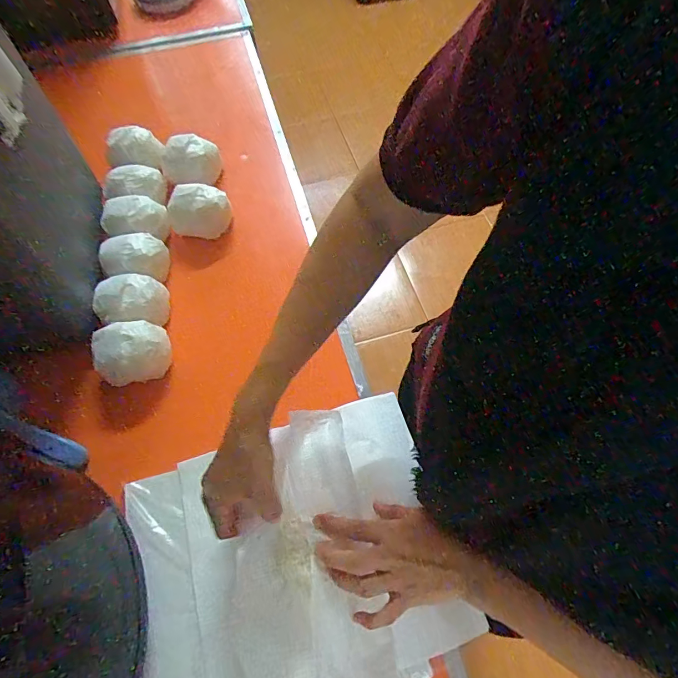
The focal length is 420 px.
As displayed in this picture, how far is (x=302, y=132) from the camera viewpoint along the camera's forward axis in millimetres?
690

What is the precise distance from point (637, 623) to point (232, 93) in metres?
1.26

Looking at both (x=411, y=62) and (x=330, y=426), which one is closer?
(x=330, y=426)

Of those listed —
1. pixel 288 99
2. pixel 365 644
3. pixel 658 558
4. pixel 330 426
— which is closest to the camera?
pixel 658 558

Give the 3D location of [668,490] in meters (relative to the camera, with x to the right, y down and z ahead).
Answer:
(0.233, 0.107, 0.296)

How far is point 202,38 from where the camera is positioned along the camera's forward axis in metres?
0.87

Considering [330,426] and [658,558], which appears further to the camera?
[330,426]

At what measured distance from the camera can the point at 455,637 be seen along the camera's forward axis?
0.38m

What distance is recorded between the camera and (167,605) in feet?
1.37

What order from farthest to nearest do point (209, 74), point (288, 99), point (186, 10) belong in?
point (209, 74), point (186, 10), point (288, 99)

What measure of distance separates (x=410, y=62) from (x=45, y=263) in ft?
1.97

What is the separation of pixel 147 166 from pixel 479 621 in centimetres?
72.2

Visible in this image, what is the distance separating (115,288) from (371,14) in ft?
1.59

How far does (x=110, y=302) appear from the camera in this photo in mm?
531

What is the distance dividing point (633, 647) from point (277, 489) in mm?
284

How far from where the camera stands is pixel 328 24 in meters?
0.54

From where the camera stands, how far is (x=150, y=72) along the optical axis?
0.96 meters

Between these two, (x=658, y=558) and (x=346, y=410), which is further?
(x=346, y=410)

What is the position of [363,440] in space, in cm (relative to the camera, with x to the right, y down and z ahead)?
(2.8, 11.5, 47.4)

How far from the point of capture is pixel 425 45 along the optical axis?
622mm

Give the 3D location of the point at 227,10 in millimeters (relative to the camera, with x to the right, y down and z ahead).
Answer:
(-257, -760, 968)

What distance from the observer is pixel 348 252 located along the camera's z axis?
380 mm

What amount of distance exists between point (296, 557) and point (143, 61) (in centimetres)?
105.4
